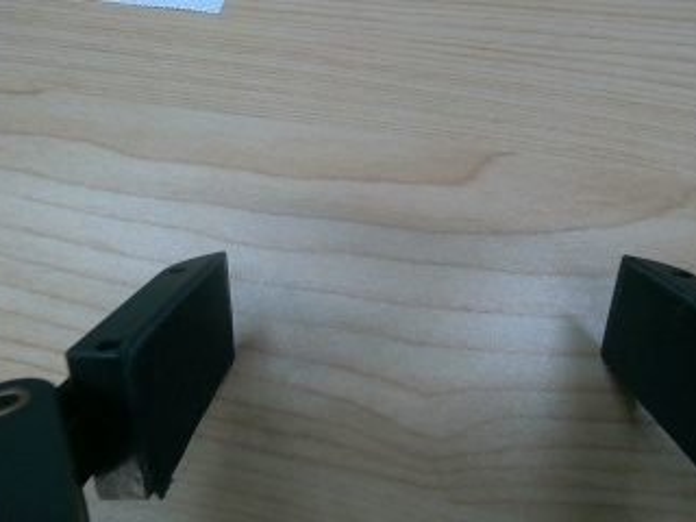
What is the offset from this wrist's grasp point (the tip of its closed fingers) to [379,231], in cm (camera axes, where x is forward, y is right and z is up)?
(0.3, -0.7, 1.4)

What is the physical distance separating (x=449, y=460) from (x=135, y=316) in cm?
6.3

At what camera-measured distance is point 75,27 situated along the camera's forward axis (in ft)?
0.513

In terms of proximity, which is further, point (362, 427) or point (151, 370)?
point (362, 427)

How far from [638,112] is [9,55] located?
0.622 ft

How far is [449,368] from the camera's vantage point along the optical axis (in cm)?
9.9

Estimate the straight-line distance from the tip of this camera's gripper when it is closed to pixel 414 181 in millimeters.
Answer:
29

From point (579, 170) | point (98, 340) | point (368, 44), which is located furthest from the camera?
point (368, 44)

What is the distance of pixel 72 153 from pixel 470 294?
11.1 centimetres

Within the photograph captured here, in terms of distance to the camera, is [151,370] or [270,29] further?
[270,29]

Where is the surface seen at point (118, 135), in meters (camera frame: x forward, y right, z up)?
(0.133, -0.063, 0.035)

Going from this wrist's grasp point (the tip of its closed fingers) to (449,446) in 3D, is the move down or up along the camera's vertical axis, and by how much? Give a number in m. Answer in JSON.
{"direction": "down", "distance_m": 0.030}

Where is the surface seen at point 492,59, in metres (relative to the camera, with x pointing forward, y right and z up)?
(0.141, 0.044, 0.061)

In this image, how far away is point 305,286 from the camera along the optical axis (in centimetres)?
10.9

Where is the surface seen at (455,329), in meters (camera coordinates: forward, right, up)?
(0.103, 0.024, -0.015)

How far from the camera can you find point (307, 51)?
14.6 cm

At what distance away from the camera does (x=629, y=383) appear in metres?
0.086

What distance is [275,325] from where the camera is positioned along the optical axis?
105mm

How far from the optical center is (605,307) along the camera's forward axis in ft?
0.341

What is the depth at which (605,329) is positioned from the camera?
9.7 centimetres

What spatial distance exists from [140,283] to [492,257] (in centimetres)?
8.2

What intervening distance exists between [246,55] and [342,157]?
1.99 inches

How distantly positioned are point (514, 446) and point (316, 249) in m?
0.060

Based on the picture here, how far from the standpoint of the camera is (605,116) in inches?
5.08

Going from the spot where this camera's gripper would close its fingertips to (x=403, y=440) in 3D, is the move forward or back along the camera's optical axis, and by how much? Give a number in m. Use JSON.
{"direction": "back", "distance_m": 0.019}

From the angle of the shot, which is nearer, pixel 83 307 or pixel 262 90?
pixel 83 307

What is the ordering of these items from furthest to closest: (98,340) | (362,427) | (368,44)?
(368,44) > (362,427) > (98,340)
